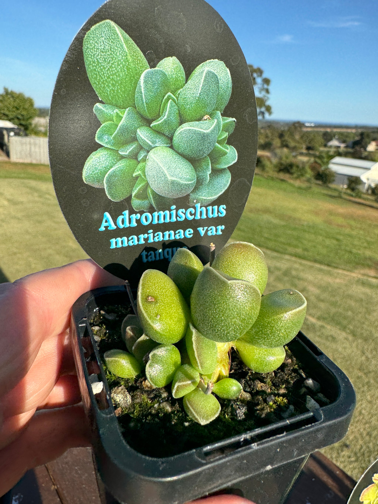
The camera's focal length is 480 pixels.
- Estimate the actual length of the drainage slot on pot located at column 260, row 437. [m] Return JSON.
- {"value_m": 0.030}
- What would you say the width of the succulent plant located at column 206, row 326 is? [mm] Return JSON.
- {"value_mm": 53}
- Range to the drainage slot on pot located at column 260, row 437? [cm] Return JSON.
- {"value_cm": 12.0}
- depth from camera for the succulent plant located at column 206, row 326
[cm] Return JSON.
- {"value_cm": 12.3}
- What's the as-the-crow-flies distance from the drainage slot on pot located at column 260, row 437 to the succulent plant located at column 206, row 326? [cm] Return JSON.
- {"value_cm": 3.0}
